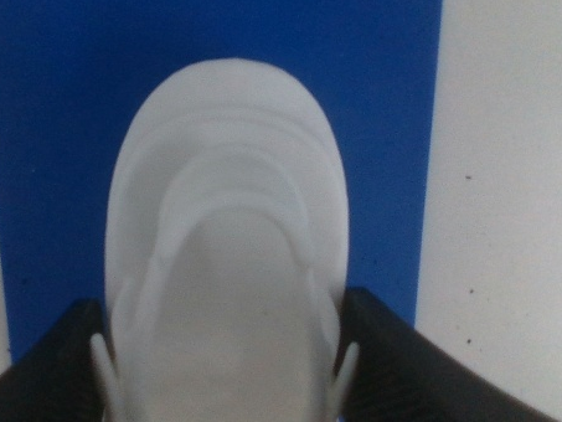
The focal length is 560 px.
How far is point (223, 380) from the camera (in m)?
0.11
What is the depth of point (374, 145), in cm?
14.1
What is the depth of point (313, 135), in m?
0.13
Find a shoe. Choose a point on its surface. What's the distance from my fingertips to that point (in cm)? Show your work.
Where the fingertips would meet: pixel (228, 336), depth ≈ 11.9 cm
Shoe: pixel (227, 228), depth ≈ 11.3 cm
Ahead = object depth - fingertip depth = 11.3 - 11.9 = -0.6 cm
Right of the fingertips ≈ 0.0 cm
Down from the fingertips ≈ -2.3 cm
Straight-line distance = √(ahead² + right² + down²) = √((-0.6)² + 0.0² + (-2.3)²) = 2.4 cm
